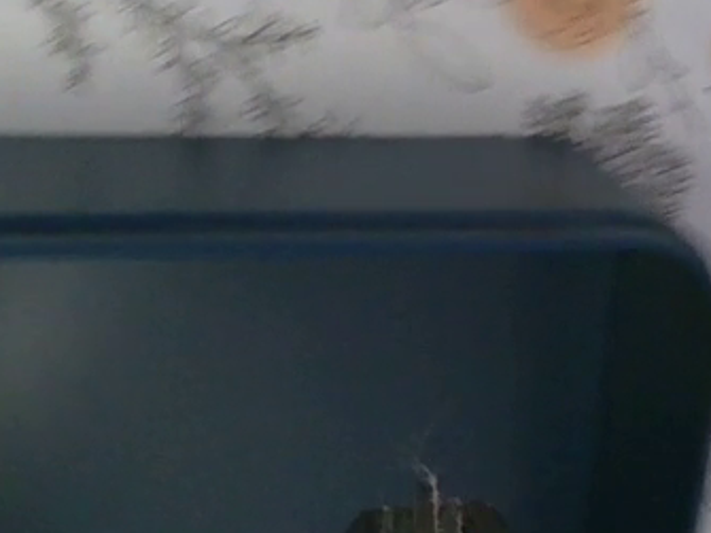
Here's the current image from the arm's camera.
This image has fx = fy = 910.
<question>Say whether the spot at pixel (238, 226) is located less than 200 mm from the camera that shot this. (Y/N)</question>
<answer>Y</answer>
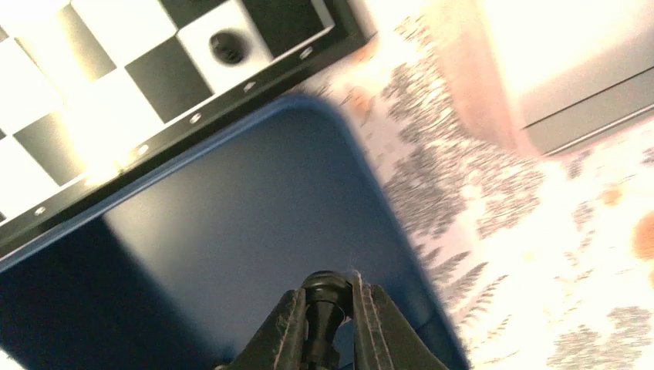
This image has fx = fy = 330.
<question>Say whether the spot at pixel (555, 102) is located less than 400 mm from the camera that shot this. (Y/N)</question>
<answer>Y</answer>
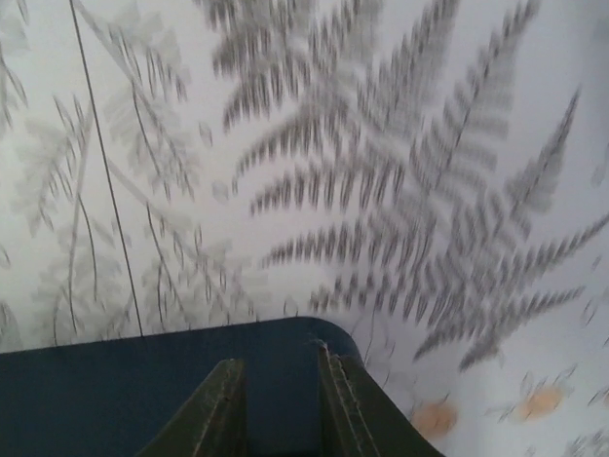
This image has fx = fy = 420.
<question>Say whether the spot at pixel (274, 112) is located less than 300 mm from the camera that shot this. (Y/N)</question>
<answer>Y</answer>
